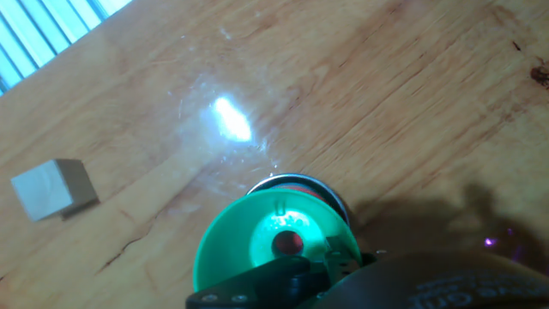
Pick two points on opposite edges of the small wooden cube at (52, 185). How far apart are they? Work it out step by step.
Actual size ≈ 5.2 cm
Edge pixels: (42, 164), (64, 212)
Size in pixels = √((64 - 42)² + (212 - 164)²) = 53 px
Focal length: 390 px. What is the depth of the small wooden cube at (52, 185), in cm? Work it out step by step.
Depth = focal length · actual size / size in pixels = 390 · 5.2 / 53 = 38.3 cm
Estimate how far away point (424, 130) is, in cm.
43.2
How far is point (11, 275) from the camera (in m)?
0.431
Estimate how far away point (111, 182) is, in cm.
43.3
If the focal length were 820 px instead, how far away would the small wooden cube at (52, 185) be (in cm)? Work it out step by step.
Depth = focal length · actual size / size in pixels = 820 · 5.2 / 53 = 80.5 cm
